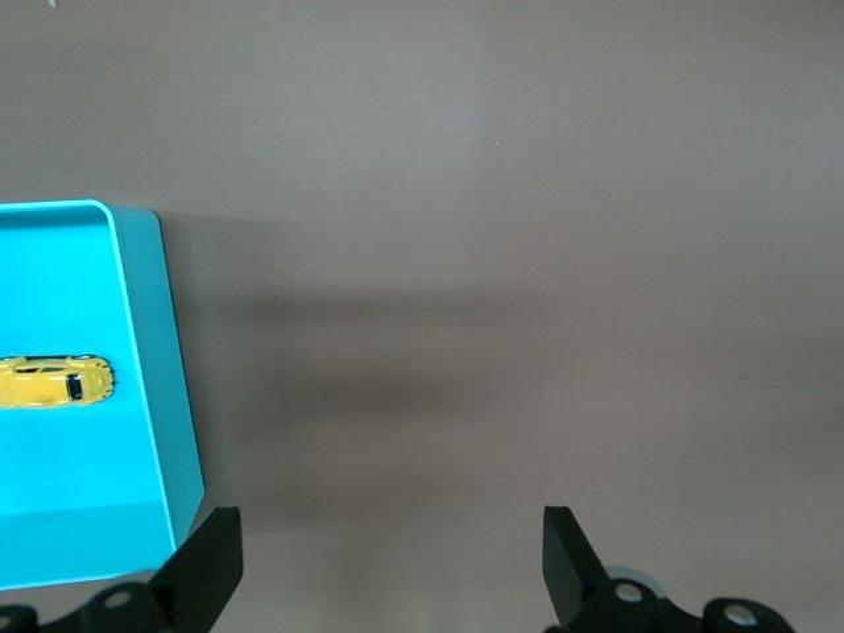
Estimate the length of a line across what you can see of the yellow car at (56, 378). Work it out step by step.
Actual span ≈ 4.6 cm
Edges: (56, 358), (57, 407)
Apparent span = √((57 - 56)² + (407 - 358)²) = 49 px
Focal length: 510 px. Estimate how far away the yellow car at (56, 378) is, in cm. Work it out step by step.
Distance = focal length × actual span / apparent span = 510 × 4.6 / 49 = 47.9 cm
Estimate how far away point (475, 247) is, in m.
0.50
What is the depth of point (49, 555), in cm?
47.7
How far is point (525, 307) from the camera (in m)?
0.52
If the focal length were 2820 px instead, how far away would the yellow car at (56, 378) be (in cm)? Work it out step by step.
Distance = focal length × actual span / apparent span = 2820 × 4.6 / 49 = 264.7 cm
